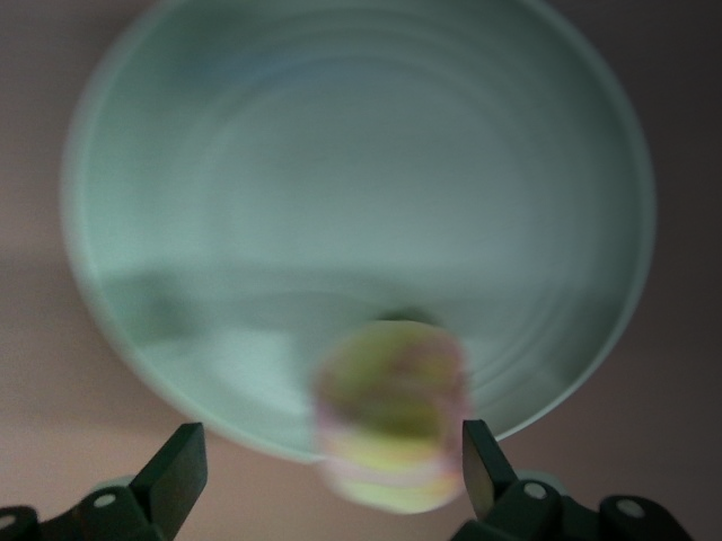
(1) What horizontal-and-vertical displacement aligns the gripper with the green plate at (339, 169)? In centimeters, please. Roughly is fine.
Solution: right by 0 centimetres, up by 10 centimetres
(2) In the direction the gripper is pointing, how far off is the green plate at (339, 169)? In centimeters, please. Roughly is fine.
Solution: 2 centimetres
